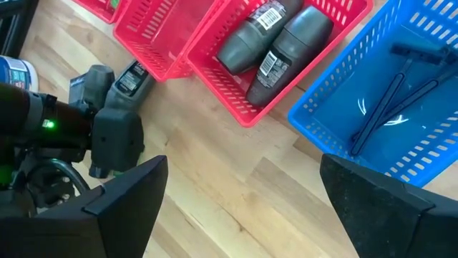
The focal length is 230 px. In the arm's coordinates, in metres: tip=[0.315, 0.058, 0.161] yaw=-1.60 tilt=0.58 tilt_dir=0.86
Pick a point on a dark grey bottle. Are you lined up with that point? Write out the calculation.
Dark grey bottle: at (299, 43)
Where the gripper would land: (306, 144)
Error right in the picture ≈ 0.000 m
Error up in the picture ≈ 0.100 m
Picture right, in the arm's axes = (cos(yaw), sin(yaw)) = (cos(-1.60), sin(-1.60)) = (-0.029, -1.000)
Picture up, in the arm's axes = (-sin(yaw), cos(yaw)) = (1.000, -0.029)
Move = error right × picture right + error up × picture up = 0.000 × (-0.029, -1.000) + 0.100 × (1.000, -0.029) = (0.100, -0.003) m
Target = tip + move = (0.315, 0.058) + (0.100, -0.003) = (0.415, 0.055) m
Distance to move = √(0.100² + (-0.003)²) = 0.100 m
Lined up (within 0.02 m)? 0.100 ≥ 0.02, so no
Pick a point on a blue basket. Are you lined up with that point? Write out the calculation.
Blue basket: at (409, 151)
Where the gripper would land: (306, 144)
Error right in the picture ≈ 0.094 m
Error up in the picture ≈ -0.003 m
Picture right, in the arm's axes = (cos(yaw), sin(yaw)) = (cos(-1.60), sin(-1.60)) = (-0.029, -1.000)
Picture up, in the arm's axes = (-sin(yaw), cos(yaw)) = (1.000, -0.029)
Move = error right × picture right + error up × picture up = 0.094 × (-0.029, -1.000) + (-0.003) × (1.000, -0.029) = (-0.006, -0.094) m
Target = tip + move = (0.315, 0.058) + (-0.006, -0.094) = (0.309, -0.036) m
Distance to move = √((-0.006)² + (-0.094)²) = 0.094 m
Lined up (within 0.02 m)? 0.094 ≥ 0.02, so no
